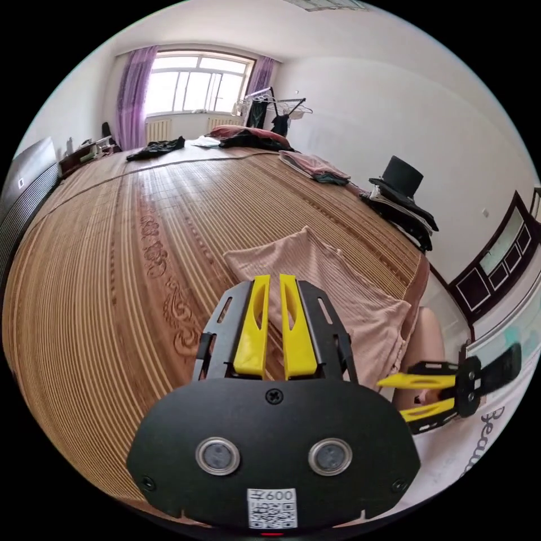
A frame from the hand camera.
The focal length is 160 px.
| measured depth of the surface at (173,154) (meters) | 0.935 |
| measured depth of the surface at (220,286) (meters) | 0.353 |
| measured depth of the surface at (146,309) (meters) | 0.274 |
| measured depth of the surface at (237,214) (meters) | 0.548 |
